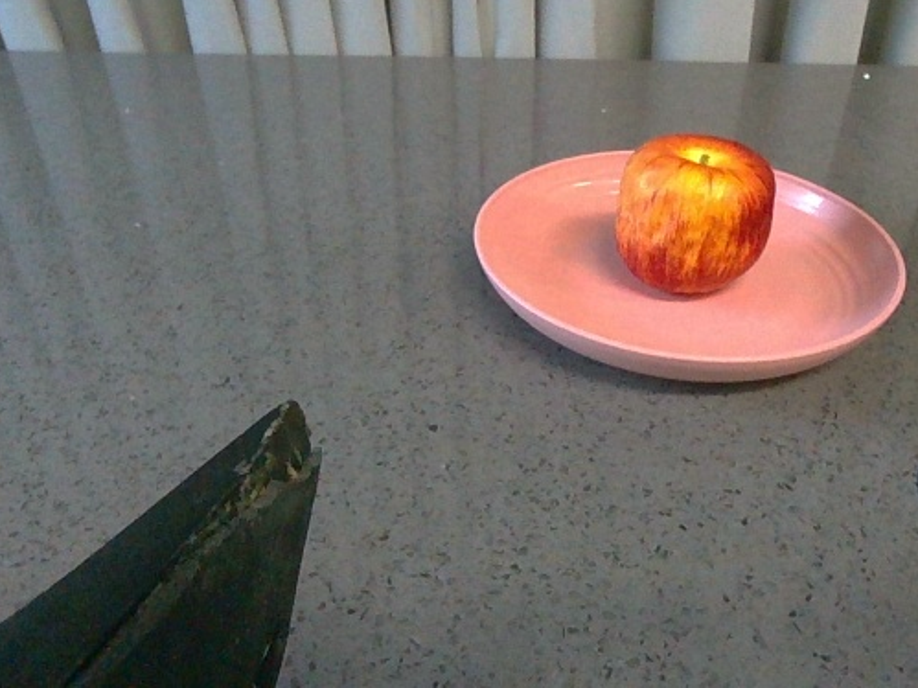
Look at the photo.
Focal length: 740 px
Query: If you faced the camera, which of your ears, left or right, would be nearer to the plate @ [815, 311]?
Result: Left
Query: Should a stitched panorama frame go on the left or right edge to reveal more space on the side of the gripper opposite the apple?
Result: Left
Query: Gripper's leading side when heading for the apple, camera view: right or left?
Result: Right
